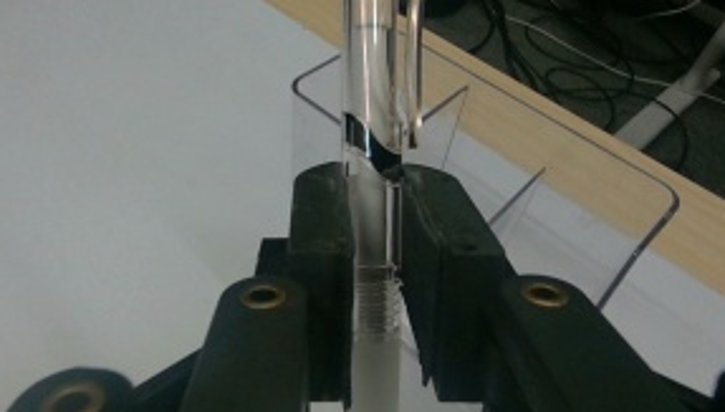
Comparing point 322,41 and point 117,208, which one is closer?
point 117,208

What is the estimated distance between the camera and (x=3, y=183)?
0.914 feet

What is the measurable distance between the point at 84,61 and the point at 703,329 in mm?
386

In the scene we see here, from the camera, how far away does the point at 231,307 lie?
0.228ft

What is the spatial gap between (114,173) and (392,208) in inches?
9.56

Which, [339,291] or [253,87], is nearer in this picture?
[339,291]

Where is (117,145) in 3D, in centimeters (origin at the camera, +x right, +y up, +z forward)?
(-14.1, 3.5, 30.6)

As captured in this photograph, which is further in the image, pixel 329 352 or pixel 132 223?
pixel 132 223

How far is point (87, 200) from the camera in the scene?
279mm

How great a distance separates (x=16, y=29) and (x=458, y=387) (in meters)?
0.407

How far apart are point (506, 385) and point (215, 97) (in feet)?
1.003

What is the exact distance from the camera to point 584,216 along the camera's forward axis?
219 mm

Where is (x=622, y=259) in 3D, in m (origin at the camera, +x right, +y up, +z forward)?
(0.095, -0.019, 0.209)

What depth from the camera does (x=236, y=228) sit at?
0.280m

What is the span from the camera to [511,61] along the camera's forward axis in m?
1.471

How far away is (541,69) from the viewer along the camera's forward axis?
1466 mm

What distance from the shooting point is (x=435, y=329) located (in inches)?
3.16
